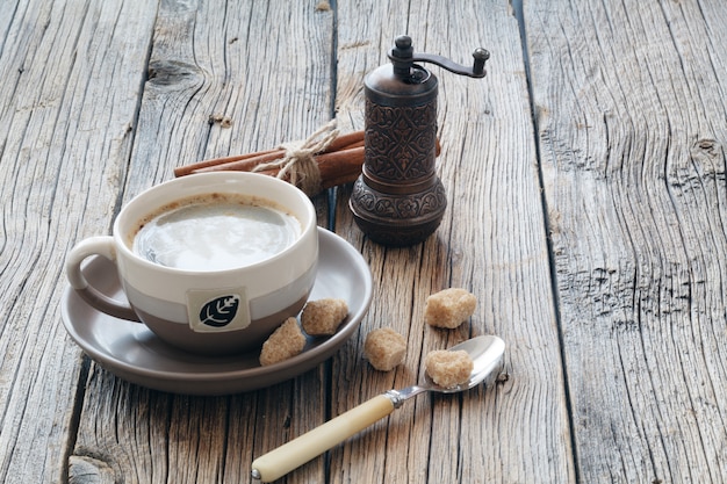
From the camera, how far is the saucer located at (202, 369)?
roughly 70.5 centimetres
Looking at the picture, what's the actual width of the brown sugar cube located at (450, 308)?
roughly 1.9 centimetres
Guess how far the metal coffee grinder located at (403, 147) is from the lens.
roughly 80.4 centimetres
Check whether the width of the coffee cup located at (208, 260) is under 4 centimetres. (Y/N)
N
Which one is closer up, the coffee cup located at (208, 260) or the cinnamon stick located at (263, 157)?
the coffee cup
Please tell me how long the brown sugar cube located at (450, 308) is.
roughly 2.8 centimetres
